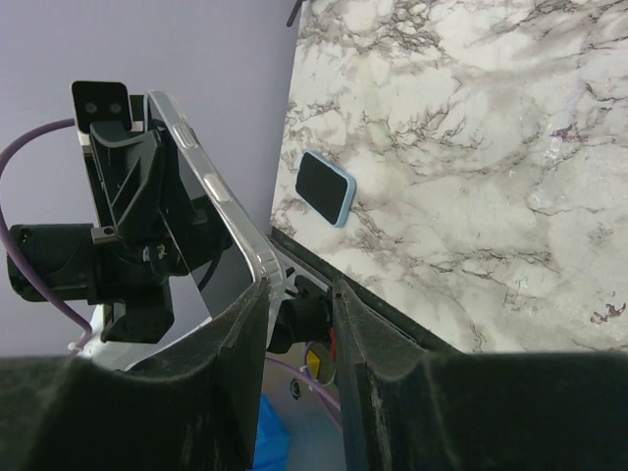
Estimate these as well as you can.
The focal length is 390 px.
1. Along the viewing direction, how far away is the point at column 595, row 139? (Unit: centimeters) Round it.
From the lens, the point at column 595, row 139 is about 27 cm away.
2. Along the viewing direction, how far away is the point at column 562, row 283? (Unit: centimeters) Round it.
From the lens, the point at column 562, row 283 is about 29 cm away.
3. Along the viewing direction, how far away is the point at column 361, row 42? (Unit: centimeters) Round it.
From the lens, the point at column 361, row 42 is about 52 cm away.
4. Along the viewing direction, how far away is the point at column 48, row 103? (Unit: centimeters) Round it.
From the lens, the point at column 48, row 103 is about 58 cm away.
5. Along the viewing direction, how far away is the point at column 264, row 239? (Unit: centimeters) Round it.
From the lens, the point at column 264, row 239 is about 16 cm away.
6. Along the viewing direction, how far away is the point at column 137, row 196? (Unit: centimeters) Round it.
From the lens, the point at column 137, row 196 is about 22 cm away.
